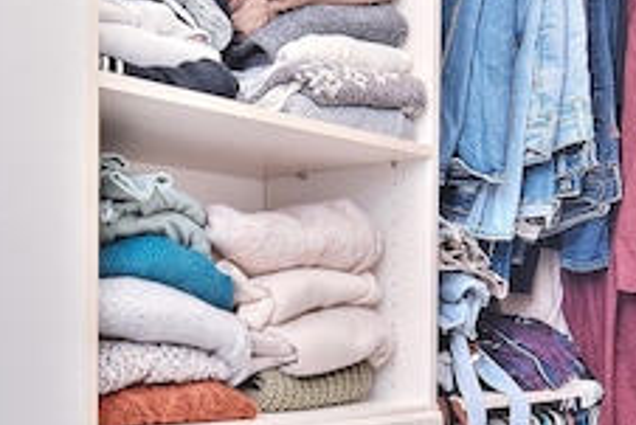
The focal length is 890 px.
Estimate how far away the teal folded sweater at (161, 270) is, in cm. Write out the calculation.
Opposite edges: (99, 249), (234, 285)
True size: about 16.8 cm
Size in pixels = sqrt((234 - 99)^2 + (285 - 249)^2) = 140 px
Distance = focal length * true size / size in pixels = 890 * 16.8 / 140 = 106.8 cm
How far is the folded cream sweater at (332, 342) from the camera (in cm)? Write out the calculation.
Opposite edges: (253, 352), (393, 332)
True size: about 19.7 cm
Size in pixels = sqrt((393 - 253)^2 + (352 - 332)^2) = 141 px
Distance = focal length * true size / size in pixels = 890 * 19.7 / 141 = 124.3 cm
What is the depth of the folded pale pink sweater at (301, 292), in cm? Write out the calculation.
Opposite edges: (237, 294), (380, 303)
True size: about 19.7 cm
Size in pixels = sqrt((380 - 237)^2 + (303 - 294)^2) = 143 px
Distance = focal length * true size / size in pixels = 890 * 19.7 / 143 = 122.6 cm
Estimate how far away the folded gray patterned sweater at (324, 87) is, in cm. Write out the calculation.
Opposite edges: (247, 80), (426, 97)
True size: about 24.1 cm
Size in pixels = sqrt((426 - 247)^2 + (97 - 80)^2) = 180 px
Distance = focal length * true size / size in pixels = 890 * 24.1 / 180 = 119.2 cm
